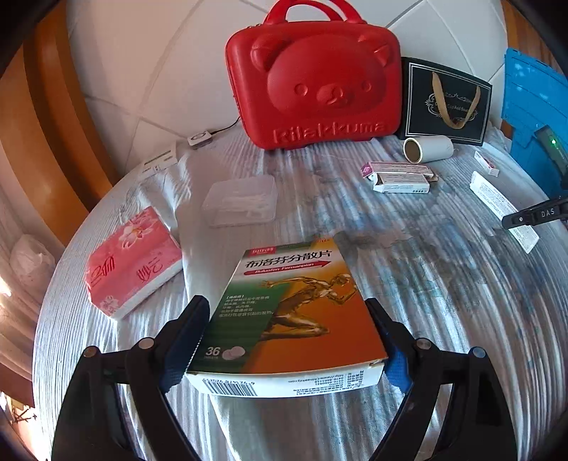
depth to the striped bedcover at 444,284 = 16.0 centimeters
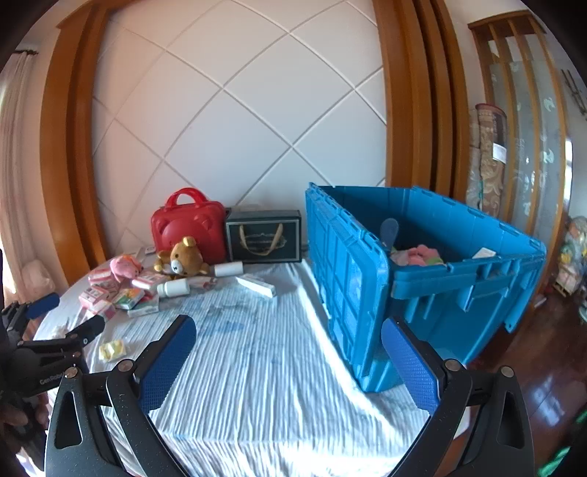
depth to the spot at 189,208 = 75.7 centimeters
